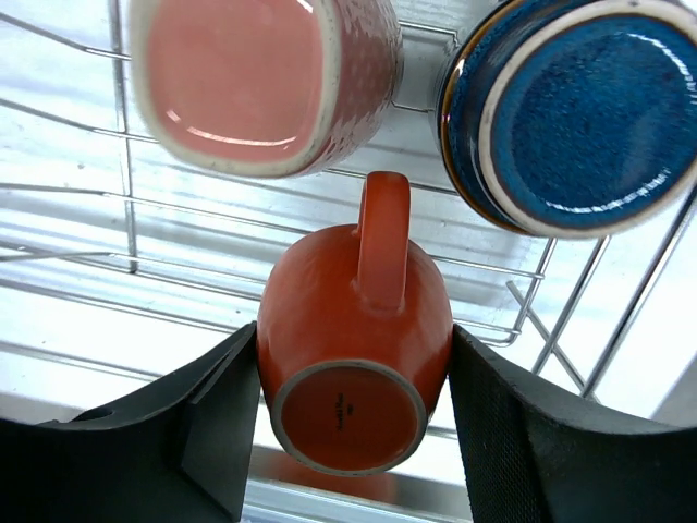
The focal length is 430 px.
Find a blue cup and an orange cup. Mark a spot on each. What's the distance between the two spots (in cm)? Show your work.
Blue cup: at (564, 104), depth: about 8.9 cm
Orange cup: at (354, 329), depth: about 9.9 cm
Gap across the image: about 6.6 cm
Depth gap = 9.9 - 8.9 = 1.0 cm
Distance = sqrt(gap across the image^2 + depth gap^2) = sqrt(6.6^2 + 1.0^2) = 6.7 cm
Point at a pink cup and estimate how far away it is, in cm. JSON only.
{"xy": [255, 87], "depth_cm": 8.6}
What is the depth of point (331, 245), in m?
0.119
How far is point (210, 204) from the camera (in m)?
0.223
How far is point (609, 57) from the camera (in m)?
0.085
